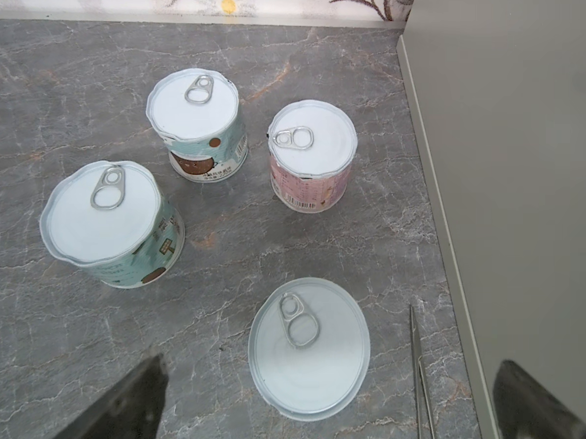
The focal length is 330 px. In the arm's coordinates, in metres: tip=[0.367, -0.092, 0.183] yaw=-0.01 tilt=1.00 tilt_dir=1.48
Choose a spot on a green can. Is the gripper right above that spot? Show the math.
Green can: pixel (307, 347)
Where the gripper would land: (301, 383)
Gap right in the image ≈ 0.003 m
Gap up in the image ≈ 0.018 m
Image right, in the arm's axes = (cos(yaw), sin(yaw)) = (cos(-0.01), sin(-0.01)) = (1.000, -0.010)
Image up, in the arm's axes = (-sin(yaw), cos(yaw)) = (0.010, 1.000)
Move = gap right × image right + gap up × image up = 0.003 × (1.000, -0.010) + 0.018 × (0.010, 1.000) = (0.003, 0.018) m
Target = tip + move = (0.367, -0.092) + (0.003, 0.018) = (0.370, -0.074) m
Distance to move = √(0.003² + 0.018²) = 0.018 m
Lined up (within 0.02 m)? 0.018 < 0.02, so yes
